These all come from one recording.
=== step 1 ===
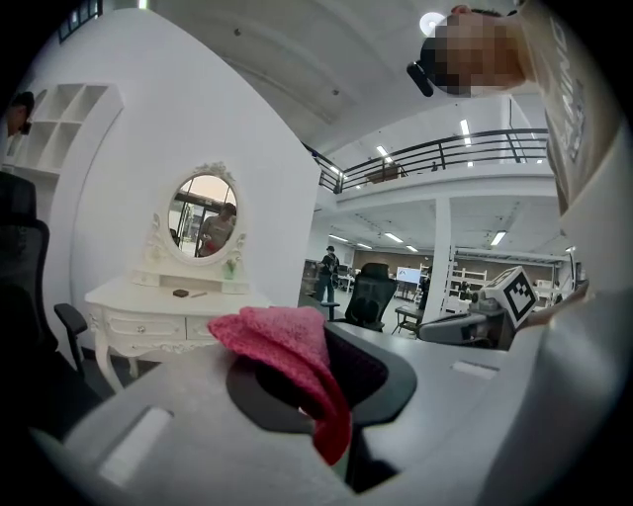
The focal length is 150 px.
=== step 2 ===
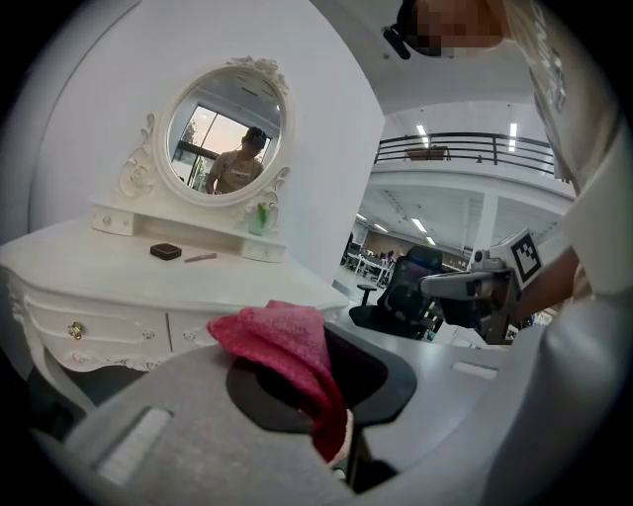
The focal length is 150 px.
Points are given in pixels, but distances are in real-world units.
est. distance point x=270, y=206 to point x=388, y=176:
3.21 m
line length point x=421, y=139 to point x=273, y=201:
3.87 m
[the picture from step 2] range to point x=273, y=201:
0.65 m
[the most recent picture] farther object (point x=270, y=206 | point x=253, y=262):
point x=270, y=206
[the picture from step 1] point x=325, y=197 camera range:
3.69 m
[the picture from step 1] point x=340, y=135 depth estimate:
4.21 m
